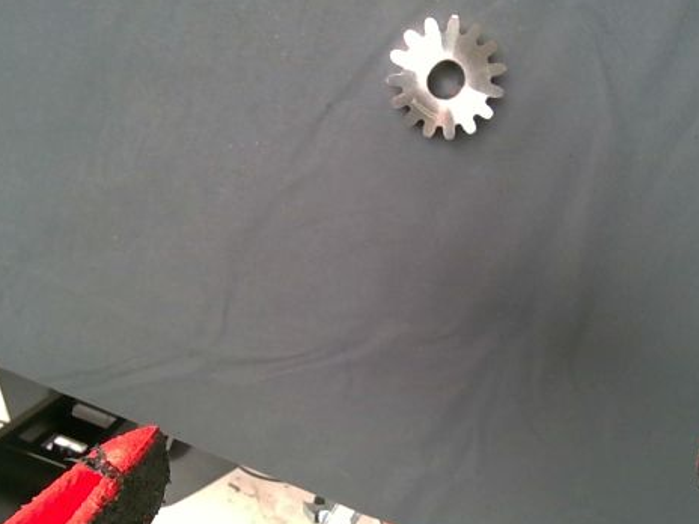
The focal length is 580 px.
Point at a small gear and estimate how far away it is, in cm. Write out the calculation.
Pixel: (428, 50)
Edge pixels: (404, 36), (486, 118)
Apparent size = √((486 - 404)² + (118 - 36)²) = 116 px
Real size ≈ 5.4 cm
Depth = focal length · real size / apparent size = 580 · 5.4 / 116 = 27.0 cm
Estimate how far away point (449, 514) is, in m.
0.384
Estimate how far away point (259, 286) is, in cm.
32.4
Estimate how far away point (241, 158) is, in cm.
29.6
